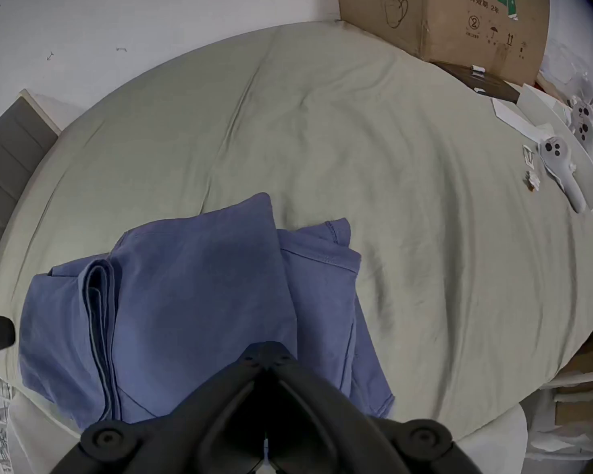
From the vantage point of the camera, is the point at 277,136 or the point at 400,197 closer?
the point at 400,197

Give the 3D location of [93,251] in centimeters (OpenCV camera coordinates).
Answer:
(-25.5, 1.5, 21.1)

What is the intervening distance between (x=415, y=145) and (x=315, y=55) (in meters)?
0.346

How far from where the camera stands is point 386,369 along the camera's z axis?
0.132m

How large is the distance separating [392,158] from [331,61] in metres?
0.306

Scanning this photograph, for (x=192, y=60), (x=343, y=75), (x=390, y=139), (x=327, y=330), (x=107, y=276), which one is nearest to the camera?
(x=327, y=330)

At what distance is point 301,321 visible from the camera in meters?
0.126

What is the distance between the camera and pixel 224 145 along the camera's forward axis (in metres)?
0.262

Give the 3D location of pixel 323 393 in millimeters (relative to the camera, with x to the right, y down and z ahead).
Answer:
(11, 51, 64)

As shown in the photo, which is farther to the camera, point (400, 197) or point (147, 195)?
point (147, 195)

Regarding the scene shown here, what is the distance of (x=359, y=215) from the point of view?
0.192m

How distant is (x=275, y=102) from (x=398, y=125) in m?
0.173

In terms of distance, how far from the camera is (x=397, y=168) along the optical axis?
8.44 inches

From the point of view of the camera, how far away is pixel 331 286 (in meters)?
0.140

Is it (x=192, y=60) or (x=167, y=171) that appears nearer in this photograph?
(x=167, y=171)

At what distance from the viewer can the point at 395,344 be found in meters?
0.140

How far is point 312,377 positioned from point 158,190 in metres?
0.265

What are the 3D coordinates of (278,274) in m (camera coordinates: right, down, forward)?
(-0.011, 0.023, 0.141)

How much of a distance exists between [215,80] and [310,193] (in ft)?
1.286

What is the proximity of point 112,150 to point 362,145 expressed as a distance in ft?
1.456

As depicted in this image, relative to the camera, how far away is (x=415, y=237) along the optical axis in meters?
0.177

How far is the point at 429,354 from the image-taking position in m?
0.132

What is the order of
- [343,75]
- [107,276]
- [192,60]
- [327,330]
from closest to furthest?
[327,330], [107,276], [343,75], [192,60]
